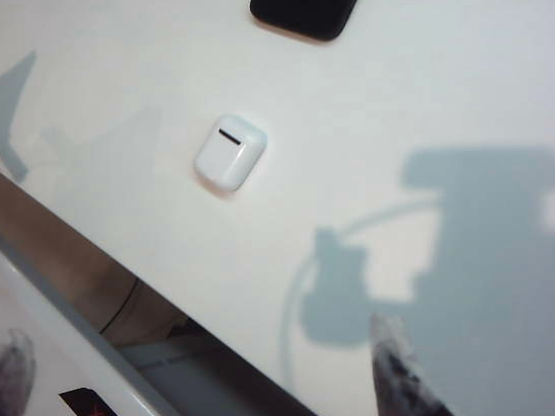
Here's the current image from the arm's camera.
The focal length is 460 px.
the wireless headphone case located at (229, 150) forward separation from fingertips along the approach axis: 243mm
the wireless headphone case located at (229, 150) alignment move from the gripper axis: 6mm left, 85mm down
